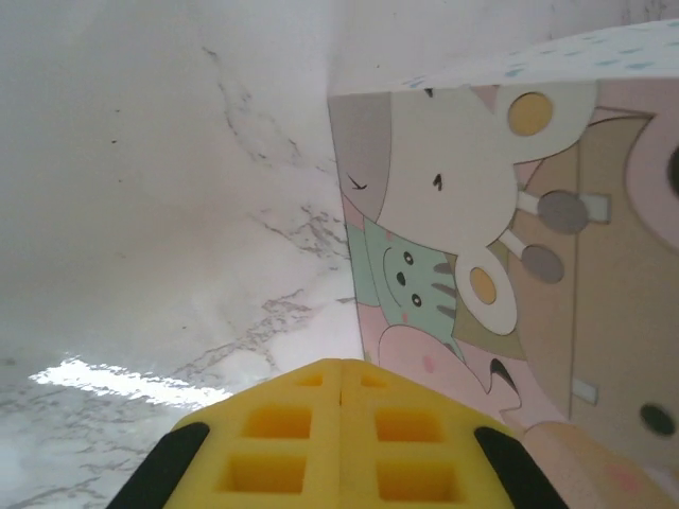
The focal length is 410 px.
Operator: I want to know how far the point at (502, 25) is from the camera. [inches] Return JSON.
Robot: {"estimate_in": 5.9}
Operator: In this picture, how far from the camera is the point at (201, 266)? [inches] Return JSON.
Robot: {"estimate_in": 4.3}
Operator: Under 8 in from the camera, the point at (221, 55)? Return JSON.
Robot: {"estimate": true}
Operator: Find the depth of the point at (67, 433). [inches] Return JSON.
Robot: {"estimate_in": 4.0}
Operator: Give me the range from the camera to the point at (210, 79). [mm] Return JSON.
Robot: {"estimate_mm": 98}
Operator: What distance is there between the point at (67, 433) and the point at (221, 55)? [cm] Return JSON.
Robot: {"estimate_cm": 10.0}
